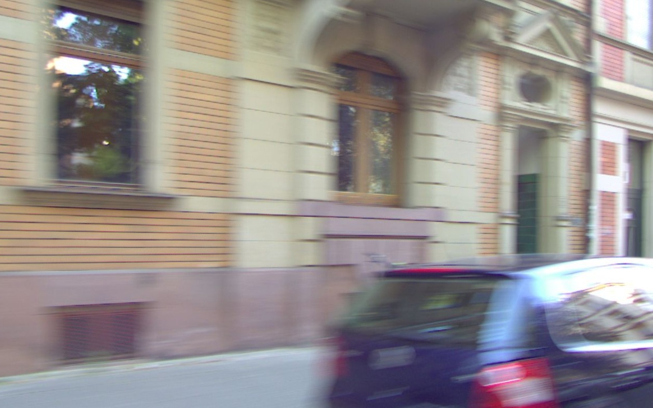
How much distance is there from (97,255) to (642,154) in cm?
1155

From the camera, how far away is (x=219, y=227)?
247 inches

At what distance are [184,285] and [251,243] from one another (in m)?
0.96

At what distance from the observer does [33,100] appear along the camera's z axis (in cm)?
508

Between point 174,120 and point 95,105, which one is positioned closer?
point 174,120

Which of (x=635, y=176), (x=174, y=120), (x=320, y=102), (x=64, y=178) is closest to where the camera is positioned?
(x=64, y=178)

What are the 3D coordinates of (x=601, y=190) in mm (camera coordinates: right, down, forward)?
(5134, -228, 11284)

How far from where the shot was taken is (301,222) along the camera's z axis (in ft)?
22.3

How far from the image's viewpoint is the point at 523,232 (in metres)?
10.8

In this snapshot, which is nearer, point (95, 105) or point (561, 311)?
point (561, 311)

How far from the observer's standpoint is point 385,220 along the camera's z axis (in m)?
7.64

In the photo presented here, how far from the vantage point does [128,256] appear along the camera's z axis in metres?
5.62

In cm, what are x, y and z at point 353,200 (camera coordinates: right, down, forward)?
(35, -3, 767)

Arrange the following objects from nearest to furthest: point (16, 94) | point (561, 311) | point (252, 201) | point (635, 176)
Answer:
point (561, 311) < point (16, 94) < point (252, 201) < point (635, 176)

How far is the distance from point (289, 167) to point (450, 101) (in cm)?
311

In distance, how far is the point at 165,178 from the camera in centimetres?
589

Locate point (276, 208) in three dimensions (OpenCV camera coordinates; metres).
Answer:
(-0.61, 0.06, 6.67)

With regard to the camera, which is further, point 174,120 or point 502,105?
point 502,105

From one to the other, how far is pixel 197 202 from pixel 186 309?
1.15 m

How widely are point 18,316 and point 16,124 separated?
1.77 metres

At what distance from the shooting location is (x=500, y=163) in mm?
9477

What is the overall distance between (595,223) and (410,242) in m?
4.96

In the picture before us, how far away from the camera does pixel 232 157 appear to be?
6.44 meters
